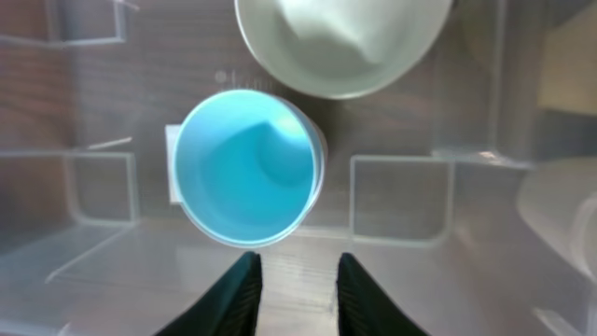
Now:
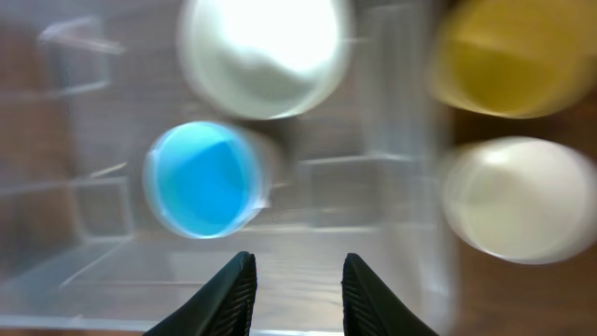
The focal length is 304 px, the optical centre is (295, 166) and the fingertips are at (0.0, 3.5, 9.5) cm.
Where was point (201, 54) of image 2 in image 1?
[248, 9]
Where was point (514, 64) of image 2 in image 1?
out of view
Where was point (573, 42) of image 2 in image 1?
out of view
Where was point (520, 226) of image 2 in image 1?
out of view
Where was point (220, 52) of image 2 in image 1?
[275, 10]
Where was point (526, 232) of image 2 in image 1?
out of view
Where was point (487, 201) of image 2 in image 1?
out of view
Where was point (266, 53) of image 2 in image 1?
[329, 19]
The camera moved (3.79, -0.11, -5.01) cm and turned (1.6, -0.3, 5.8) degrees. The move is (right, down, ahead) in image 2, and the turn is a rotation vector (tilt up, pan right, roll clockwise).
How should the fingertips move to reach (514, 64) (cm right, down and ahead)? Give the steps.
Same point in image 1: out of view, so can't triangulate
Depth ≈ 19.8 cm
Right of the camera ≈ 14.5 cm
Down from the camera ≈ -6.7 cm
Offset = (right, down, depth) − fingertips = (14.5, -6.7, 19.8) − (0.0, 3.5, 9.5) = (14.5, -10.2, 10.3) cm
Between the fingers? no
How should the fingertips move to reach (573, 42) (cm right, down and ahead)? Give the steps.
Same point in image 1: out of view, so can't triangulate
Depth ≈ 17.2 cm
Right of the camera ≈ 15.9 cm
Down from the camera ≈ -7.1 cm
Offset = (right, down, depth) − fingertips = (15.9, -7.1, 17.2) − (0.0, 3.5, 9.5) = (15.9, -10.6, 7.7) cm
Between the fingers? no
